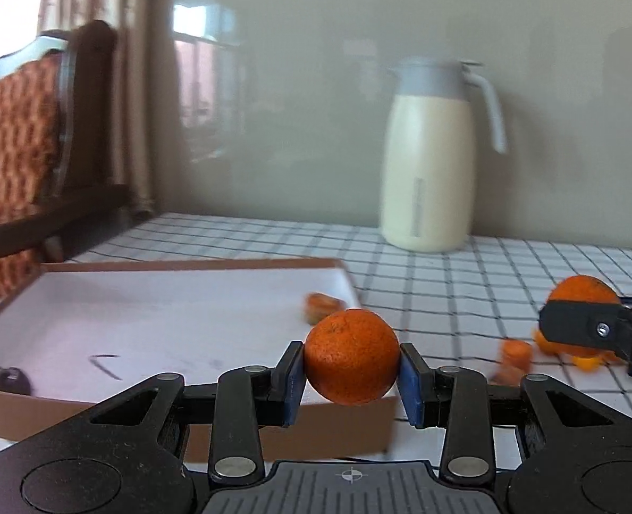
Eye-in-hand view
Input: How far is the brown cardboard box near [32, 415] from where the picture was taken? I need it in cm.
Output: Approximately 18.4 centimetres.
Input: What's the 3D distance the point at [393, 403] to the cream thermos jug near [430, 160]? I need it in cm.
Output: That's roughly 37.6 centimetres.
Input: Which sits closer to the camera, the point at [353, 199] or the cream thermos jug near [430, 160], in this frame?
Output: The cream thermos jug near [430, 160] is nearer the lens.
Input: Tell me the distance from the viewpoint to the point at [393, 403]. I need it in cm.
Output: The point at [393, 403] sits about 19.7 centimetres away.
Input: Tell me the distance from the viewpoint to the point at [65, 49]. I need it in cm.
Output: Close to 55.9 centimetres.
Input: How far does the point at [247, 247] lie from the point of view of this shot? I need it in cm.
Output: I'd estimate 55.5 centimetres.
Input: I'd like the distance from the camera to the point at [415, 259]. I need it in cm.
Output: The point at [415, 259] sits about 51.3 centimetres away.
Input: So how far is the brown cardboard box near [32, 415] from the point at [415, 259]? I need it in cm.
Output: That's roughly 46.0 centimetres.
